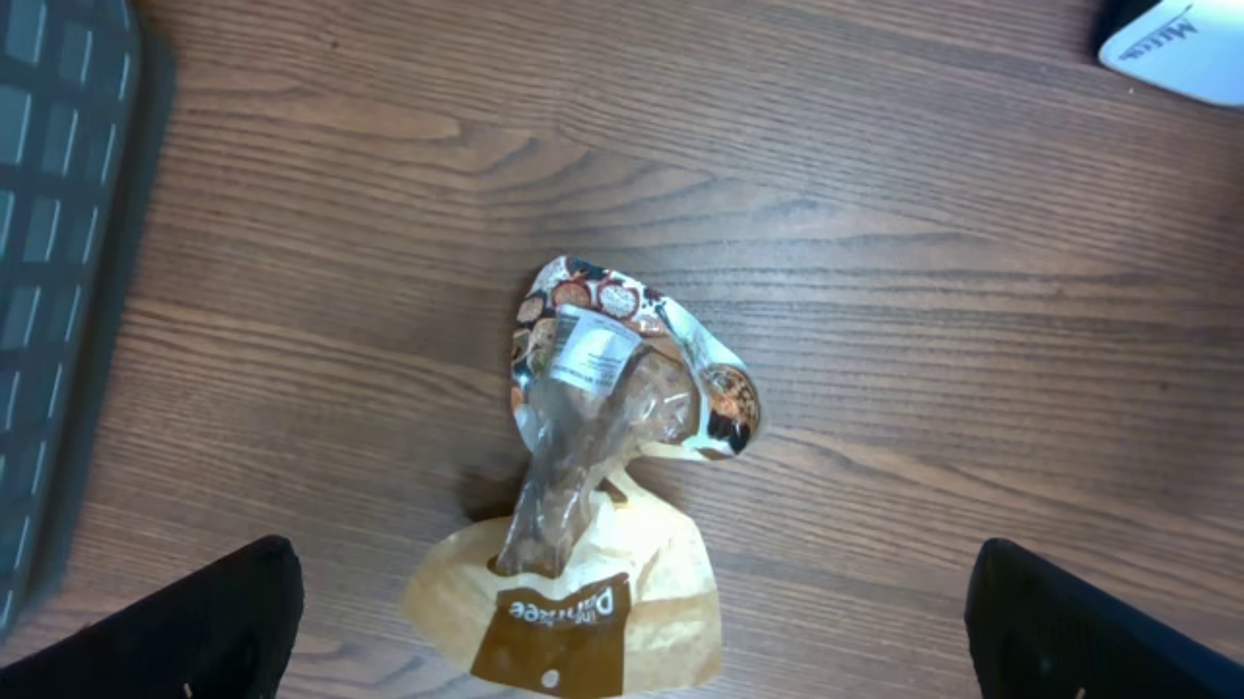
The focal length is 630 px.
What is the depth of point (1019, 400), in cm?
33.6
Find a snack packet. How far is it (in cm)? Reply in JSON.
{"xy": [564, 595], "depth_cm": 29.0}
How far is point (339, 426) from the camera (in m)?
0.332
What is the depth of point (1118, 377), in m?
0.336
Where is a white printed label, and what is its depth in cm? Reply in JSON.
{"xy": [593, 348], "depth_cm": 29.0}
